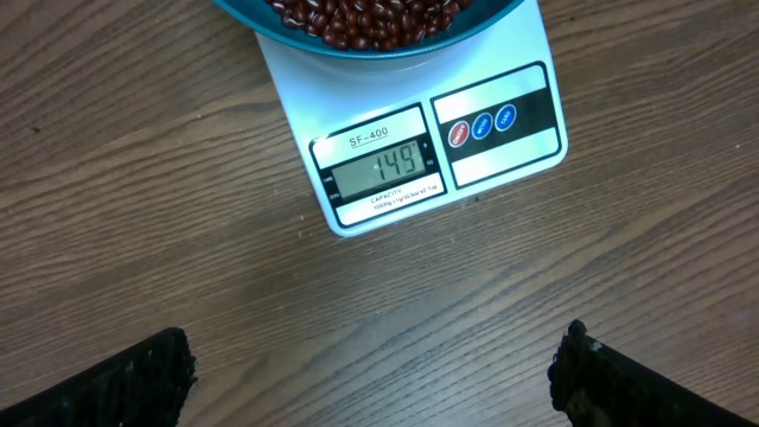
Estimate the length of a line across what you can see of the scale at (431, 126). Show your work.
Actual span ~ 15.2 cm
Edges: (296, 138), (552, 68)
Apparent span = sqrt((552 - 296)**2 + (138 - 68)**2) = 265 px
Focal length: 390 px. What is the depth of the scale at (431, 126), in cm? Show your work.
Depth = focal length * actual span / apparent span = 390 * 15.2 / 265 = 22.4 cm
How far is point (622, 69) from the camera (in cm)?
24.1
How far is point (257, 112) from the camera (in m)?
0.236
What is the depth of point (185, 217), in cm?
24.4
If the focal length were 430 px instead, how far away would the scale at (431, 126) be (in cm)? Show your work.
Depth = focal length * actual span / apparent span = 430 * 15.2 / 265 = 24.7 cm
